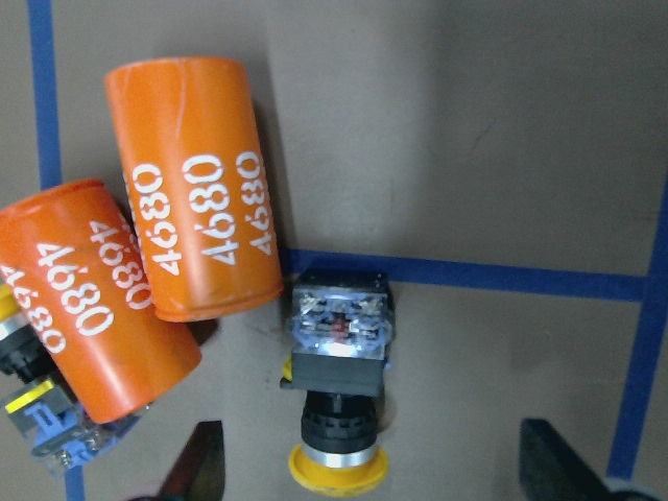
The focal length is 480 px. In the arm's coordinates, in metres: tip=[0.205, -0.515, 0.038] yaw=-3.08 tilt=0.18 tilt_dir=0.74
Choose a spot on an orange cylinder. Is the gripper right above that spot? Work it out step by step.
Orange cylinder: pixel (70, 261)
Spot straight below the gripper: (377, 399)
Error right in the image ≈ -0.100 m
Error up in the image ≈ 0.055 m
Image right, in the arm's axes = (cos(yaw), sin(yaw)) = (cos(-3.08), sin(-3.08)) = (-0.998, -0.062)
Image up, in the arm's axes = (-sin(yaw), cos(yaw)) = (0.062, -0.998)
Move = error right × image right + error up × image up = -0.100 × (-0.998, -0.062) + 0.055 × (0.062, -0.998) = (0.103, -0.049) m
Goal = tip + move = (0.205, -0.515) + (0.103, -0.049) = (0.308, -0.564) m
Length of the move = √(0.103² + (-0.049)²) = 0.114 m
Lined up (within 0.02 m)? 0.114 ≥ 0.02, so no
